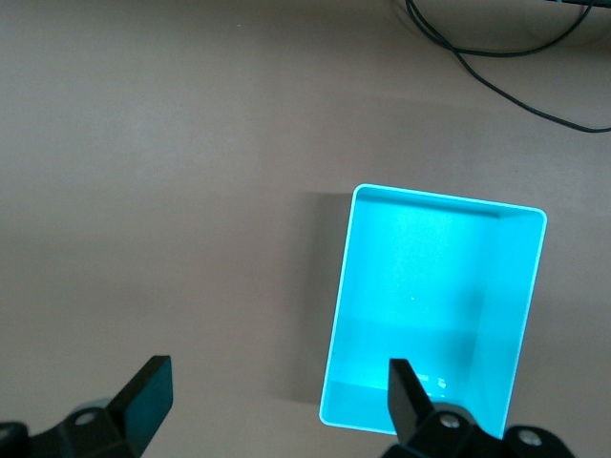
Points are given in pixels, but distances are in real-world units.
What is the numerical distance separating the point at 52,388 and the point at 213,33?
0.61m

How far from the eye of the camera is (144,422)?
12.4 cm

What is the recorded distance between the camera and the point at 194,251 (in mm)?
560

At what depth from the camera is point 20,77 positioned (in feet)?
1.79

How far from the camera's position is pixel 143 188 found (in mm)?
554

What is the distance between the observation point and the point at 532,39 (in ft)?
1.69

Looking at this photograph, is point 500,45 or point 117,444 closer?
point 117,444

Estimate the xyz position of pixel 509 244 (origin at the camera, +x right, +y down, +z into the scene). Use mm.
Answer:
(284, 20, 518)

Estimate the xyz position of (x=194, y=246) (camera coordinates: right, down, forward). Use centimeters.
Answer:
(-17.2, 2.4, 55.9)

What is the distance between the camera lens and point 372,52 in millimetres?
526

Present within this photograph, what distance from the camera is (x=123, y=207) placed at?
0.56 metres

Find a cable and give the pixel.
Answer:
(496, 54)

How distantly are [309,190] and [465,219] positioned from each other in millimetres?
232

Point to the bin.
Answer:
(433, 203)

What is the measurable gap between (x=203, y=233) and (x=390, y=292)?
295 millimetres

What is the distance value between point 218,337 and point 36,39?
518mm

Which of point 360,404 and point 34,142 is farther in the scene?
point 34,142

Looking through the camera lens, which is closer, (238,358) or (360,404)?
(360,404)

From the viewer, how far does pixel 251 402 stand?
0.58 m
